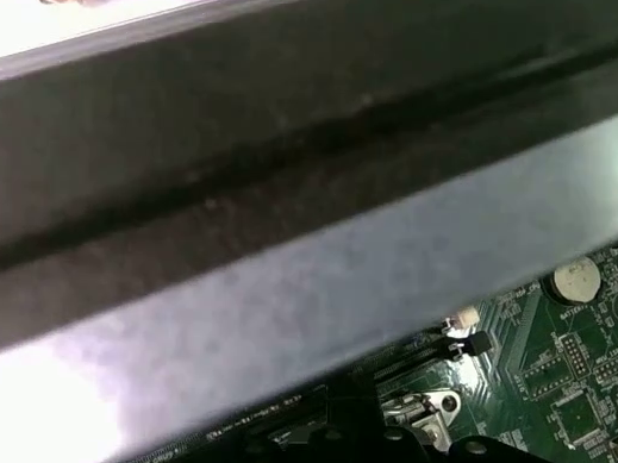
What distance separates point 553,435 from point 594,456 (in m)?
0.018

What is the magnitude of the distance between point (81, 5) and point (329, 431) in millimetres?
198

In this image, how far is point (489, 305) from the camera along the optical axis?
17.9 cm

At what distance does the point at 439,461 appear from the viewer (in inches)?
4.07

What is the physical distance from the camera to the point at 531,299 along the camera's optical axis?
0.595 ft

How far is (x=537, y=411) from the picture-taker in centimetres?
17.5

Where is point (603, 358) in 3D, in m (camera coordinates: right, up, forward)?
(0.115, -0.050, 0.181)

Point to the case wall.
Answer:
(303, 164)

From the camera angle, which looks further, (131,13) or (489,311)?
(131,13)

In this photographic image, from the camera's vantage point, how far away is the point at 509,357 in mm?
177

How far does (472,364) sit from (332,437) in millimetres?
86

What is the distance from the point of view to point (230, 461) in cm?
10.1

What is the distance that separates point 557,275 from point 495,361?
0.041m

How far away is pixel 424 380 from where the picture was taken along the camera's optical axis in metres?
0.171

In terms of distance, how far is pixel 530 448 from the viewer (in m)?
0.172

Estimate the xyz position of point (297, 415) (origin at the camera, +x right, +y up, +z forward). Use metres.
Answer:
(-0.004, -0.063, 0.163)
